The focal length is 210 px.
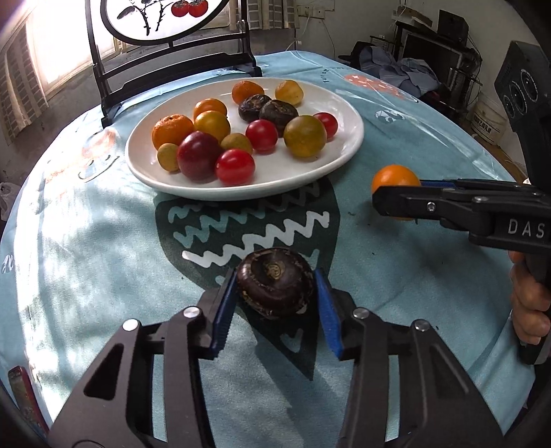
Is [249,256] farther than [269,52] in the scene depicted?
No

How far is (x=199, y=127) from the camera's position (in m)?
0.175

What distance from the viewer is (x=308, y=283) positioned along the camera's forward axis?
10.8 cm

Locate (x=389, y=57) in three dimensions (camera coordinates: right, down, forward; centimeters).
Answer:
(66.0, -93.4, 82.7)

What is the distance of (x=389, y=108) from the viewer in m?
0.271

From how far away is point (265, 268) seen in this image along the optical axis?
0.112 metres

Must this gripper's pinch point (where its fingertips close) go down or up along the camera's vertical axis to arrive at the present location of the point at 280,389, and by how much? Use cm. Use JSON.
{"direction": "down", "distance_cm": 5.6}

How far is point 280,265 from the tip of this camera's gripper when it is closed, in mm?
20

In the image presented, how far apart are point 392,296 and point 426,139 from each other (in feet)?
0.734

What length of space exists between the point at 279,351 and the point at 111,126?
41.9cm

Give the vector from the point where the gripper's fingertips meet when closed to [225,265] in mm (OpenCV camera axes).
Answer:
(-33, -4, 4)

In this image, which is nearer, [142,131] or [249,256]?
[249,256]

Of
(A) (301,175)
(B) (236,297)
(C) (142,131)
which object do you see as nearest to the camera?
(B) (236,297)

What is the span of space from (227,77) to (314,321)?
483 mm

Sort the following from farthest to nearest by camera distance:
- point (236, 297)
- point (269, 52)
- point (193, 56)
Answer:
point (269, 52), point (193, 56), point (236, 297)

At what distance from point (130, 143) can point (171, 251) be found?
0.426 ft

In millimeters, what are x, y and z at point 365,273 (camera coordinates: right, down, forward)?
(60, 36, 129)

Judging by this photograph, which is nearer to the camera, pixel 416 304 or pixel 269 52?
pixel 416 304

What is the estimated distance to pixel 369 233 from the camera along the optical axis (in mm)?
148

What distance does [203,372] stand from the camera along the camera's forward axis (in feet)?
0.297

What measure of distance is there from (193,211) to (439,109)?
3.645 ft

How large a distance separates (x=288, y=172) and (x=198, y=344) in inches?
5.83

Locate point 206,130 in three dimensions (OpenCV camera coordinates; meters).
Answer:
(-0.063, -0.080, 0.174)

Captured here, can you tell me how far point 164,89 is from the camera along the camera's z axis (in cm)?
38.3

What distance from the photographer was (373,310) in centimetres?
11.2

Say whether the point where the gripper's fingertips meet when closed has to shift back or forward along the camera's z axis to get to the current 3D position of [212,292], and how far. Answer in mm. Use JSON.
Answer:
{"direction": "back", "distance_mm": 36}

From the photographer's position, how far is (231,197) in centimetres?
13.3
